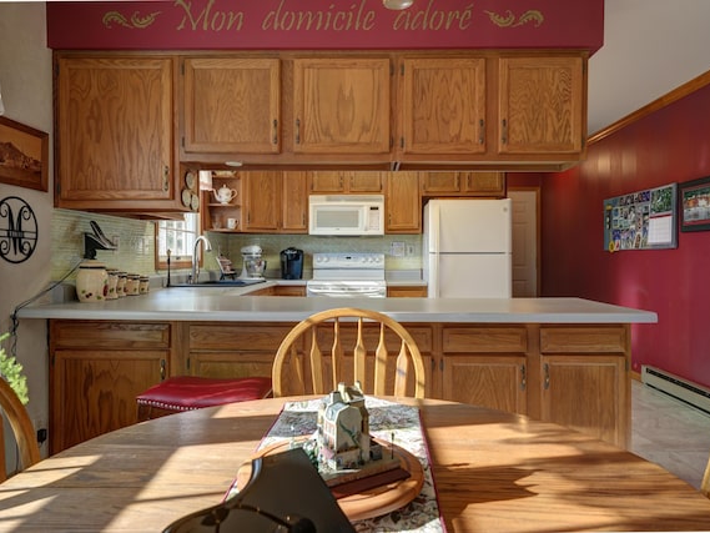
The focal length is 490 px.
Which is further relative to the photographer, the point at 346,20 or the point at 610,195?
the point at 610,195

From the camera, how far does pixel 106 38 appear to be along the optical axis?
2.50 meters

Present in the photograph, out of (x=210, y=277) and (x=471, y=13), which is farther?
(x=210, y=277)

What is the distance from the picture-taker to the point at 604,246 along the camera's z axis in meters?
5.05

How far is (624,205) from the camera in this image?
181 inches

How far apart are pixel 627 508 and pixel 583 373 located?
5.43 feet

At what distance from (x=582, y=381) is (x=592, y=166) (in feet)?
12.8

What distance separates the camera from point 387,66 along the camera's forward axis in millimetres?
2514

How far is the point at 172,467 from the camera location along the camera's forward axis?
33.4 inches

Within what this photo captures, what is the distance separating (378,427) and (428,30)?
7.05 ft

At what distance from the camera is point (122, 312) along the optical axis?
2158 mm

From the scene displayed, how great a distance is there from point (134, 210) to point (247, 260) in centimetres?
249

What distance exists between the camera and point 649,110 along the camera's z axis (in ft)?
13.8

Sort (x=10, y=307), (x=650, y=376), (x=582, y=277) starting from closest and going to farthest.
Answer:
(x=10, y=307), (x=650, y=376), (x=582, y=277)

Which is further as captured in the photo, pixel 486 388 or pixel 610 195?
pixel 610 195

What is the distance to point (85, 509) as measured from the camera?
2.33ft

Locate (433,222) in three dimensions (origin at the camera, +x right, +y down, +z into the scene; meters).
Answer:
(0.73, -0.40, 4.49)

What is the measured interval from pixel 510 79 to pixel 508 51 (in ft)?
0.46

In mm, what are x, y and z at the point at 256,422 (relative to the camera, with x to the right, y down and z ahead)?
(-219, 347, 1084)

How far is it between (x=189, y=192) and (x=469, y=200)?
2.75 meters

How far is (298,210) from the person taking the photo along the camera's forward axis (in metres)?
4.85

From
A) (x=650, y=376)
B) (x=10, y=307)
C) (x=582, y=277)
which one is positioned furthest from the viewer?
(x=582, y=277)

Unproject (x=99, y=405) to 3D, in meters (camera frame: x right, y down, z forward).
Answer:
(-1.22, 0.66, 2.33)
